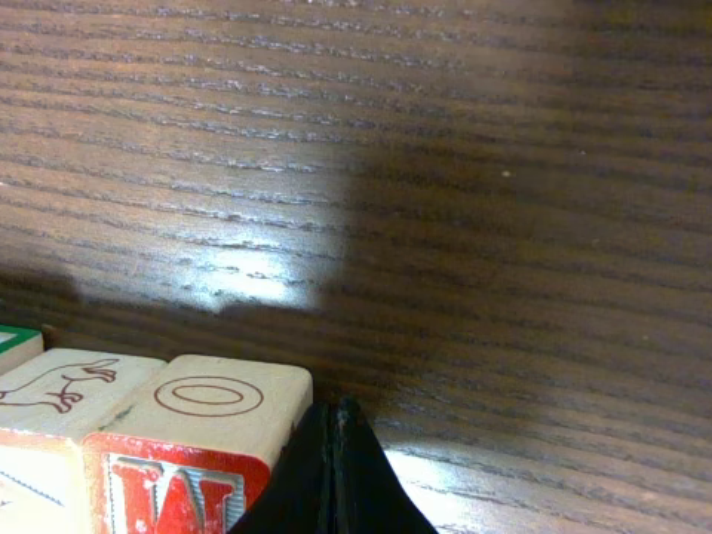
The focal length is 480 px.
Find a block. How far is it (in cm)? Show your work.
Location: (186, 444)
Endpoints: (83, 445), (284, 445)
Apparent size = 284 - 83 = 201 px
Physical size: about 3.2 cm
Depth = focal length * physical size / apparent size = 480 * 3.2 / 201 = 7.6 cm
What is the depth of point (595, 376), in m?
0.086
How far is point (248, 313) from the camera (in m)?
0.095
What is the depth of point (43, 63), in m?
0.092
